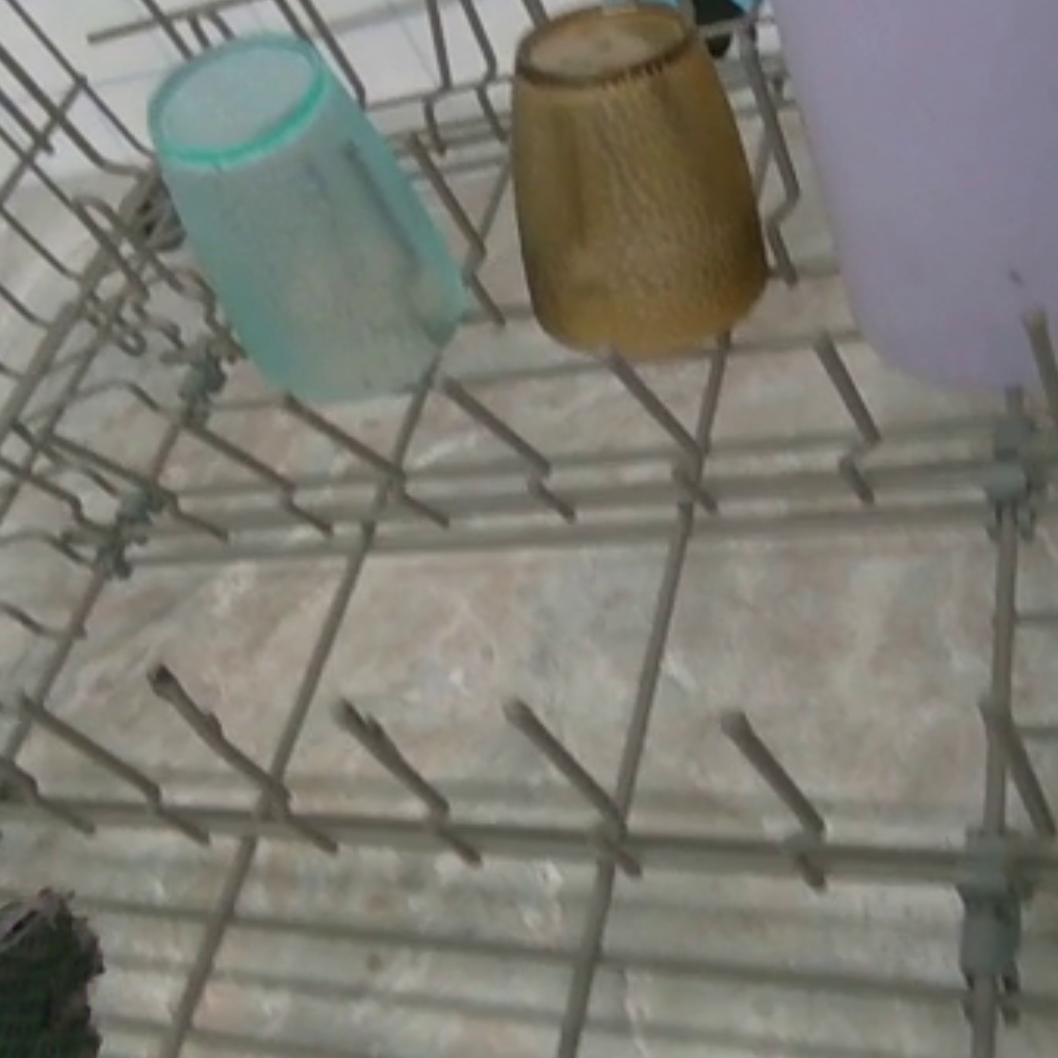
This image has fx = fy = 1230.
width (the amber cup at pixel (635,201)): 64 millimeters.
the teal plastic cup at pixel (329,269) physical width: 66 millimeters.
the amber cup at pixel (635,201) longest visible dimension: 96 millimeters.
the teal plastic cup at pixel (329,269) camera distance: 366 millimeters.
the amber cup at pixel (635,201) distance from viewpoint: 323 millimeters.
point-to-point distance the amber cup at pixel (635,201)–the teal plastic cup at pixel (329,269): 102 millimeters.
